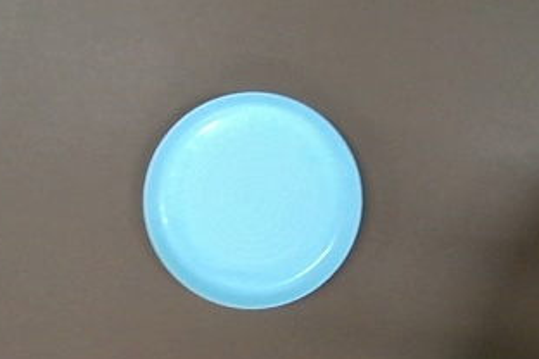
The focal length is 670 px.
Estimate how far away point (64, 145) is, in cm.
59.2
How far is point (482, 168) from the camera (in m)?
0.574
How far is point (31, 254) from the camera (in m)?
0.614
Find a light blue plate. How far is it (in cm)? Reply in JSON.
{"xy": [251, 197], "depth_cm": 58.4}
